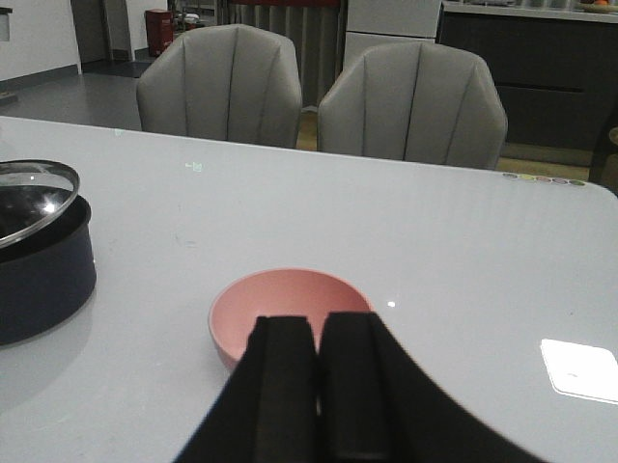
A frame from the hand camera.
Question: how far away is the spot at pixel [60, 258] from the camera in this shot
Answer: 0.421 m

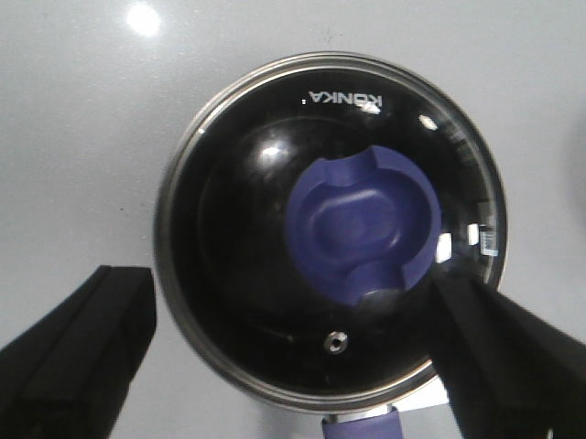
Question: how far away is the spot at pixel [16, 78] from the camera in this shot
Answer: 0.296 m

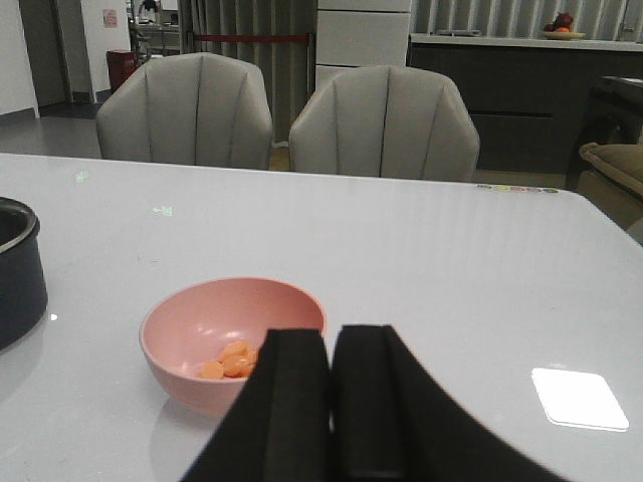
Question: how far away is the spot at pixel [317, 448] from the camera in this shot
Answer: 0.077 m

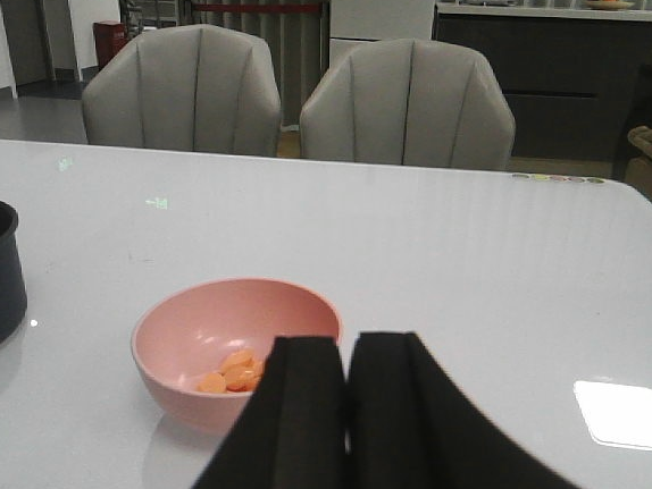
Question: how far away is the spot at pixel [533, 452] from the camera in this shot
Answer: 0.363 m

